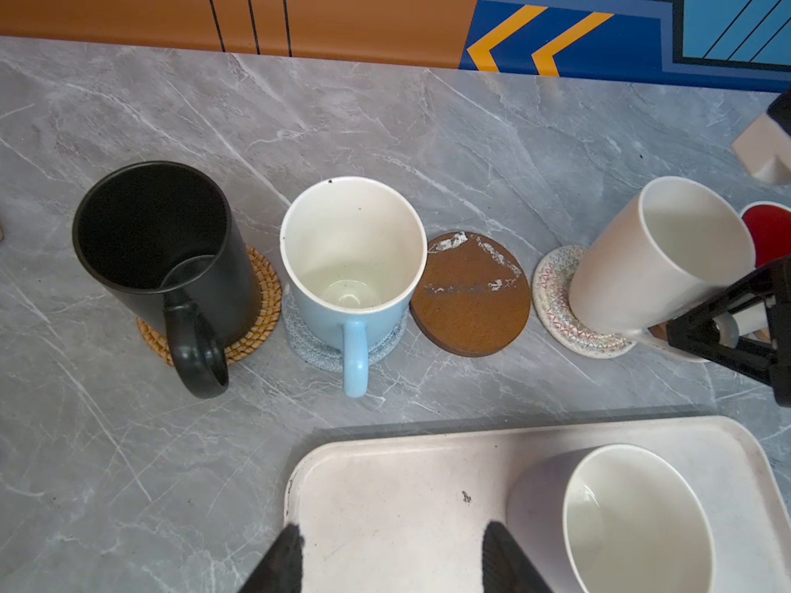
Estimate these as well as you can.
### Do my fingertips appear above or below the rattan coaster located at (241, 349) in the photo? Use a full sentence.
The fingertips appear below the rattan coaster located at (241, 349) in the photo.

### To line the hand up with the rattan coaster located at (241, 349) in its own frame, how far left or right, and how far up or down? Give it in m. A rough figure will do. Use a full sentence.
The alignment correction needed for the rattan coaster located at (241, 349) in gripper coordinates is 0.11 meters to the left and 0.05 meters down.

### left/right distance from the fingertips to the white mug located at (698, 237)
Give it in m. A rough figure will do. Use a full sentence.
The left/right gap between the gripper fingers and the white mug located at (698, 237) measures 0.23 meters to the right.

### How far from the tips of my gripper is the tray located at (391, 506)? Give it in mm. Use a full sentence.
From the fingertips, the distance to the tray located at (391, 506) comes to 186 millimeters.

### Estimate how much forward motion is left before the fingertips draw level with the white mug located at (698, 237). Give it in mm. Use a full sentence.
Measured along the approach axis, the fingertips are short of the white mug located at (698, 237) by 214 millimeters.

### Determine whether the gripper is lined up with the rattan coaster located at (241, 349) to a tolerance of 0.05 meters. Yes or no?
no

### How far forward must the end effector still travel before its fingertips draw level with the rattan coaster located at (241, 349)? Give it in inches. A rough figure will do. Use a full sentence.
The remaining forward travel before the fingers are even with the rattan coaster located at (241, 349) is 8 inches.

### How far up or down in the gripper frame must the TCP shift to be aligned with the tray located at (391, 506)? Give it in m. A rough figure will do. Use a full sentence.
For the arm to point straight at the tray located at (391, 506), its up/down shift in the gripper's frame is 0.14 meters down.

